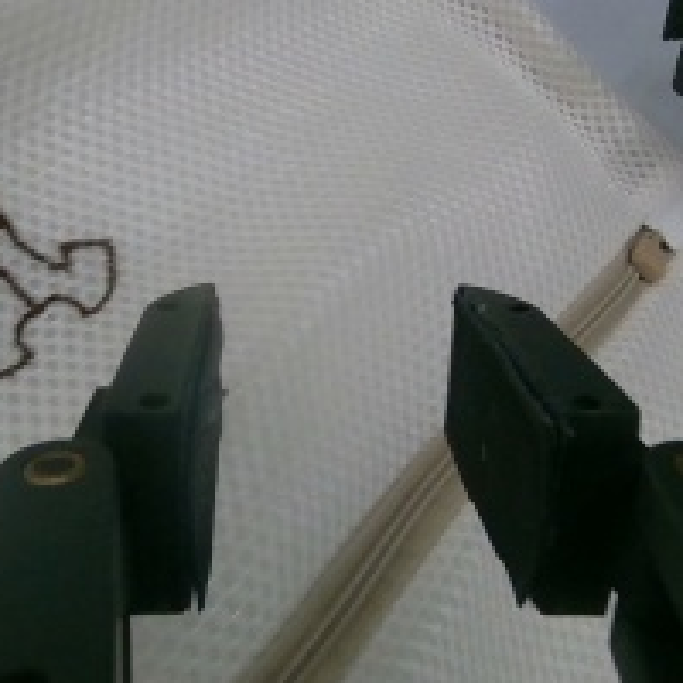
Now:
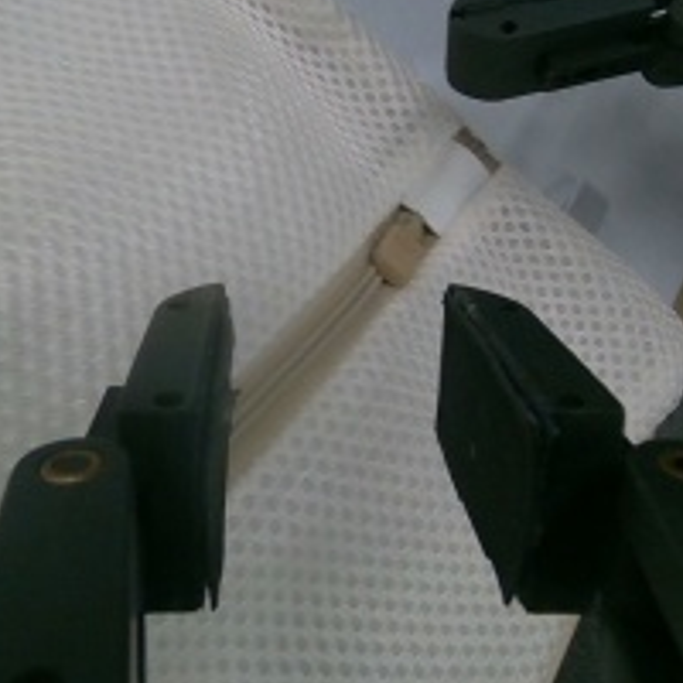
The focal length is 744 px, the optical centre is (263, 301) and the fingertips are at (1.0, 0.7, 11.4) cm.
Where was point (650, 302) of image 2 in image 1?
out of view
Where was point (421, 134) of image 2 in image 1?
[659, 171]
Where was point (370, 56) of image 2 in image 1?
[617, 109]
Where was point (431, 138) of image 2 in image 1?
[668, 174]
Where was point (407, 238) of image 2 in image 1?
[654, 248]
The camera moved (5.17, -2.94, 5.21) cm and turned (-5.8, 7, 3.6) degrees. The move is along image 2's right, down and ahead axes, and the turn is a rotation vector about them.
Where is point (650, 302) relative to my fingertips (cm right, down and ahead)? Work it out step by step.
Match in image 1: out of view, so can't triangulate
Depth ≈ 18.2 cm
Right of the camera = (x − centre x) × depth / focal length = (650 − 263) × 18.2 / 744 = 9.5 cm
Down from the camera = (y − centre y) × depth / focal length = (302 − 301) × 18.2 / 744 = 0.0 cm
From the fingertips = (right, down, depth) − fingertips = (9.5, 0.0, 18.2) − (1.0, 0.7, 11.4) = (8.5, -0.7, 6.8) cm
Would the fingertips close on that exact spot? no
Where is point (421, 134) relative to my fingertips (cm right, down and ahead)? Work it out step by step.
Match in image 1: (659, 171)
Lens distortion: small
With the camera's turn undone = (659, 171) rotated by (5.8, -7, -3.6) degrees = (546, 80)
Shift in x = 546 − 421 = 125 px
Pixels from centre = 546 − 263 = 283 px
Depth = (focal length × move right − pixels from centre × move ahead) / shift = (744 × 5.17 − 283 × 5.21) / 125 = (3846.48 − 1474.43) / 125 = 2372.05 / 125 = 19.0 cm
Right of the camera = (x − centre x) × depth / focal length = (421 − 263) × 19.0 / 744 = 4.0 cm
Down from the camera = (y − centre y) × depth / focal length = (134 − 301) × 19.0 / 744 = -4.3 cm
From the fingertips = (right, down, depth) − fingertips = (4.0, -4.3, 19.0) − (1.0, 0.7, 11.4) = (3.0, -5.0, 7.6) cm
Would the fingertips close on that exact spot? no
